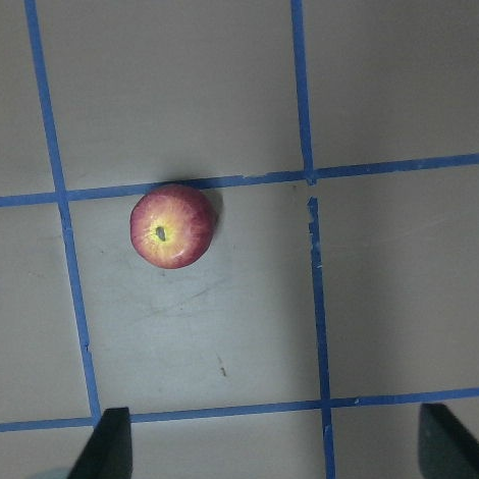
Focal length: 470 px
Projected onto the approach axis, the distance from the fingertips to the close red apple at pixel 174,218 comes to 247 millimeters.
The side of the gripper that the close red apple at pixel 174,218 is on is the left.
In the camera picture, the jaws need to travel toward the close red apple at pixel 174,218 by going up.
